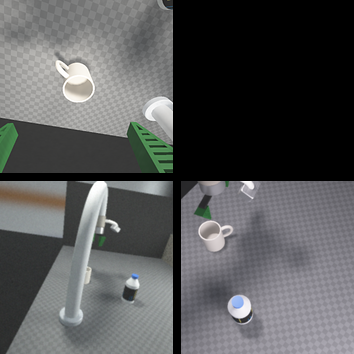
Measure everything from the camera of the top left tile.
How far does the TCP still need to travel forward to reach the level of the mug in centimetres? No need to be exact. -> That'd be 22cm.
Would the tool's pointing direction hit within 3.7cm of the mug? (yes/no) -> No
